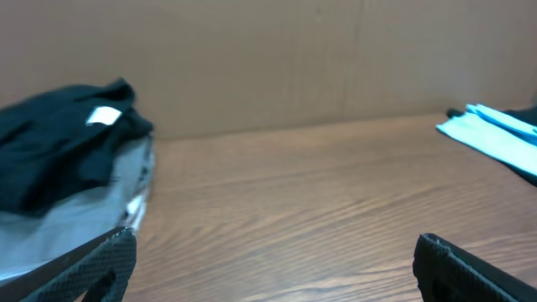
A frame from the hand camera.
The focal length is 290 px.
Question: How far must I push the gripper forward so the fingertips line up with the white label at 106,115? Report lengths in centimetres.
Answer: 27.0 centimetres

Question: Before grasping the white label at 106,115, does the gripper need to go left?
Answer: yep

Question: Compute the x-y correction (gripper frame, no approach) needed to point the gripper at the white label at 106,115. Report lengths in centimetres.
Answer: left 21.3 centimetres, then down 6.0 centimetres

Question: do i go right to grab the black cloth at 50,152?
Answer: nope

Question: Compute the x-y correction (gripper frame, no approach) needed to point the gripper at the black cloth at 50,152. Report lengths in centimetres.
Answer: left 25.5 centimetres, then down 8.4 centimetres

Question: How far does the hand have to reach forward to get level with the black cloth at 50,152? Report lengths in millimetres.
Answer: 216 millimetres

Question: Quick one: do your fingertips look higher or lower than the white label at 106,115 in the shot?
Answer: lower

